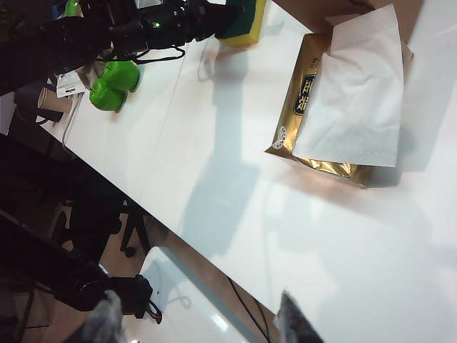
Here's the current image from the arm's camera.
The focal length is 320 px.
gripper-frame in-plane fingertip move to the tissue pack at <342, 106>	right: 0.102 meters, down: 0.021 meters
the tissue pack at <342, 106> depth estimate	0.289 meters
